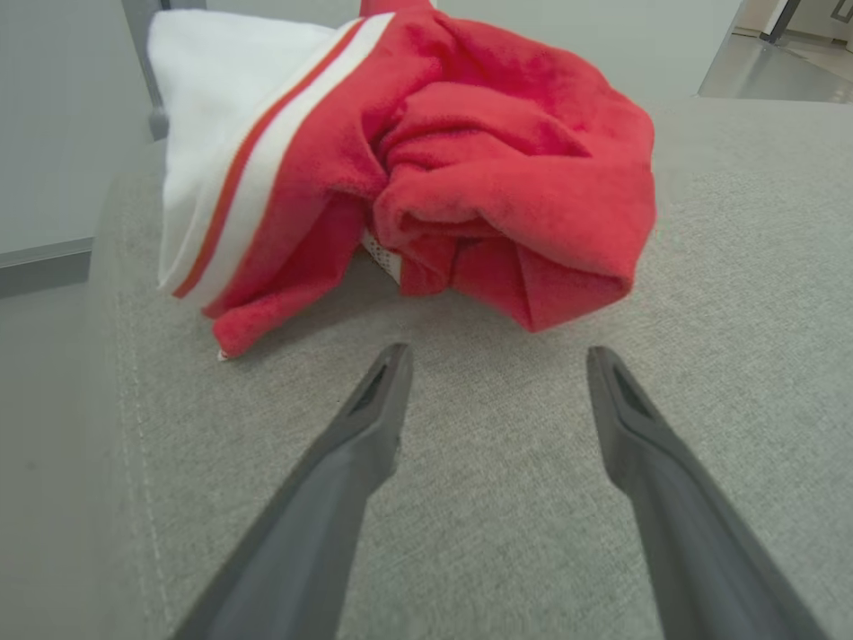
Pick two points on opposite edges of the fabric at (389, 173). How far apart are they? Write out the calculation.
Physical size ~ 13.1 cm
Edges: (165, 185), (649, 161)
Size in the image = sqrt((649 - 165)**2 + (185 - 161)**2) = 485 px
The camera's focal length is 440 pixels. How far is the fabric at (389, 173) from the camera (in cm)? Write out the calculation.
Depth = focal length * physical size / size in the image = 440 * 13.1 / 485 = 11.9 cm
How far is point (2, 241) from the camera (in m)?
0.48
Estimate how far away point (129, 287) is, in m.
0.19
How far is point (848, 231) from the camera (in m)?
0.28
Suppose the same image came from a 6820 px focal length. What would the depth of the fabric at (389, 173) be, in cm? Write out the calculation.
Depth = focal length * physical size / size in the image = 6820 * 13.1 / 485 = 184.2 cm
